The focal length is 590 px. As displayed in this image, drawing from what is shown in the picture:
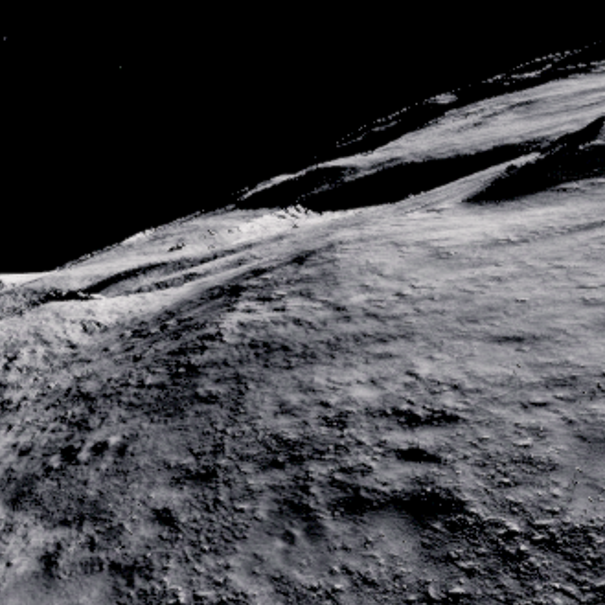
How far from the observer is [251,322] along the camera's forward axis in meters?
18.6

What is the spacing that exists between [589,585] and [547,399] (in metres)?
3.65

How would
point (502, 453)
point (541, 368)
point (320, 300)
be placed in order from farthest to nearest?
point (320, 300)
point (541, 368)
point (502, 453)

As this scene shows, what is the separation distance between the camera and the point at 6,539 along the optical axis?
35.9ft

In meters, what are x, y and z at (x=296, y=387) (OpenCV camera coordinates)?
(-0.23, 1.73, 13.25)

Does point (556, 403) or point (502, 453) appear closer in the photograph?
point (502, 453)

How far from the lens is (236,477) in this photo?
10.4 meters

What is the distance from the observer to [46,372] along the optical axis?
2575 centimetres

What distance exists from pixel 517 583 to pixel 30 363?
25677 millimetres

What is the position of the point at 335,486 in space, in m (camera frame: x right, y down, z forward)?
(0.38, 2.59, 9.34)

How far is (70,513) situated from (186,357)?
700 cm

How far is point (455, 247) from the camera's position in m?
20.7

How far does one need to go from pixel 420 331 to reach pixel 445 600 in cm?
769

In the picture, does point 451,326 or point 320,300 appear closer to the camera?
point 451,326

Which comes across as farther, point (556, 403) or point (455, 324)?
point (455, 324)

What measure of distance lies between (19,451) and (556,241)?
53.6 feet

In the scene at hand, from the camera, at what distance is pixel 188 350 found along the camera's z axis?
723 inches

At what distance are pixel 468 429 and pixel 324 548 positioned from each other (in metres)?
2.97

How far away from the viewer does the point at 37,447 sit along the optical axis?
15.4m

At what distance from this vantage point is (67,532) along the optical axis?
34.6ft

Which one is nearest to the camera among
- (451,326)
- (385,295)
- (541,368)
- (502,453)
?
(502,453)

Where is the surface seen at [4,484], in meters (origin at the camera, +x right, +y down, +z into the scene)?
(-6.99, 4.21, 13.65)

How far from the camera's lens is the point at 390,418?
35.5 feet
